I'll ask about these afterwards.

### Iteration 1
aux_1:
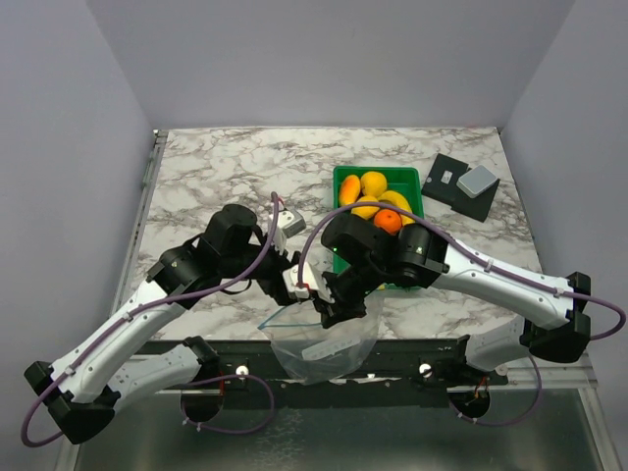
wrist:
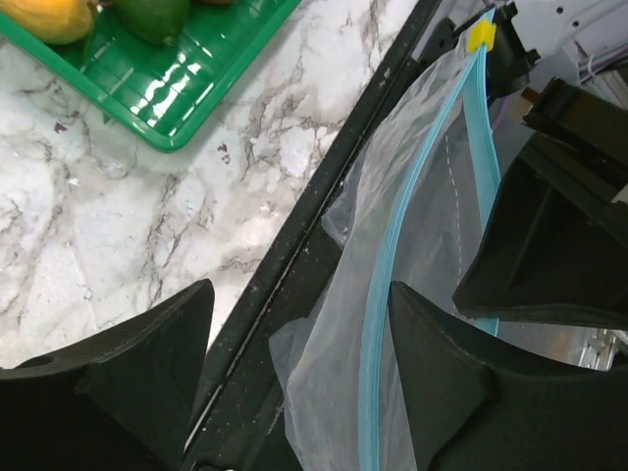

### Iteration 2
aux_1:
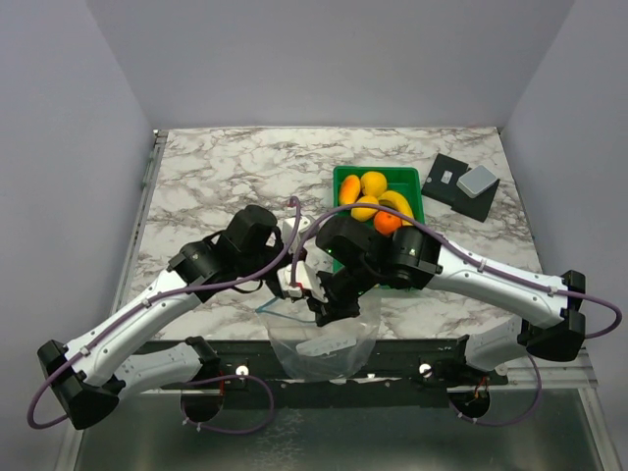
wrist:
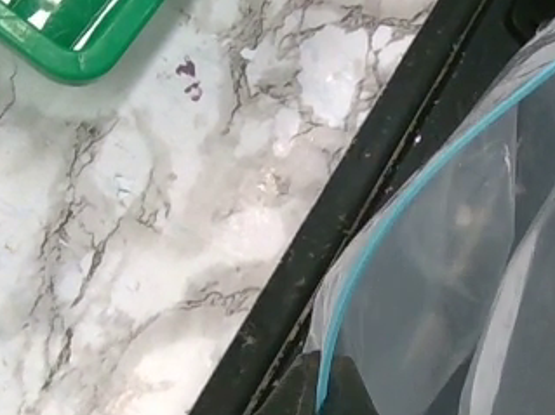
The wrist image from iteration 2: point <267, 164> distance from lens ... 37 cm
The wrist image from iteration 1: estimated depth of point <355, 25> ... 46 cm
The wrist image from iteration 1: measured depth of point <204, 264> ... 37 cm
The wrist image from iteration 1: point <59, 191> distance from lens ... 32 cm
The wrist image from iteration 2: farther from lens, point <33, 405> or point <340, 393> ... Point <33, 405>
